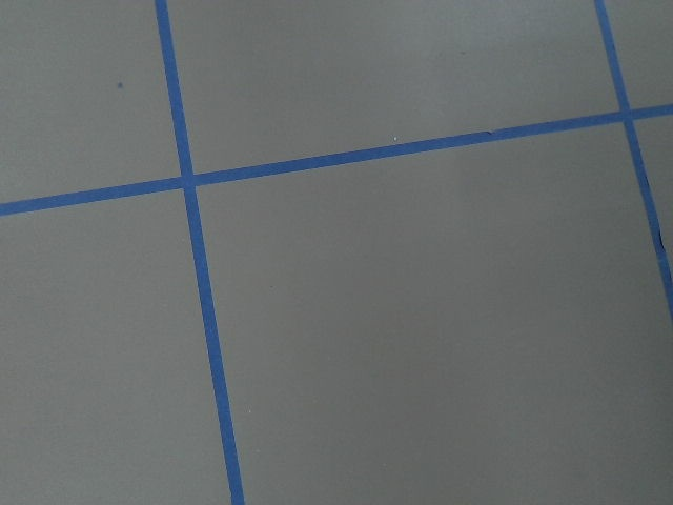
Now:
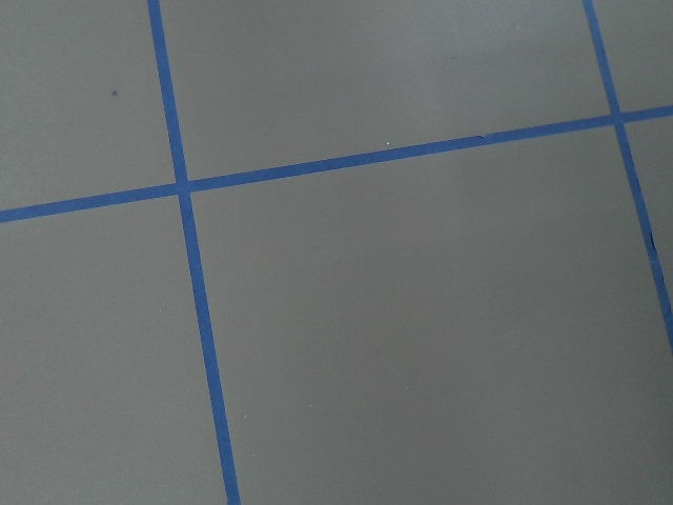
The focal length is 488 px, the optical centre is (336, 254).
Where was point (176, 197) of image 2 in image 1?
[181, 190]
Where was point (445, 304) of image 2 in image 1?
[451, 301]
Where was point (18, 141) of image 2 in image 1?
[23, 133]
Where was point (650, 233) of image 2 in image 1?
[658, 231]
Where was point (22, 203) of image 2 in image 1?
[27, 195]
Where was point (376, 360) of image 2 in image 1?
[381, 356]
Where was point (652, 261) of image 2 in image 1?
[660, 260]
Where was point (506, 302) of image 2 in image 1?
[512, 299]
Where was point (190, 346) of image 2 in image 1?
[195, 341]
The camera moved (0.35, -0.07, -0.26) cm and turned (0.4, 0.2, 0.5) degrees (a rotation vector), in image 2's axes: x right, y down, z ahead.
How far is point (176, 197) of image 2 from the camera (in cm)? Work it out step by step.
In image 1: (181, 190)
Lens distortion: small
Corrected for the turn = (181, 190) rotated by (-0.4, -0.2, -0.5) degrees = (179, 195)
Shift in x = 179 - 176 = 3 px, too small to triangulate
Depth by eye ≈ 41.2 cm
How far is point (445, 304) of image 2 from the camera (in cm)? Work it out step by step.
In image 1: (451, 301)
Lens distortion: small
Corrected for the turn = (451, 301) rotated by (-0.4, -0.2, -0.5) degrees = (450, 303)
Shift in x = 450 - 445 = 5 px, too small to triangulate
Depth by eye ≈ 42.4 cm
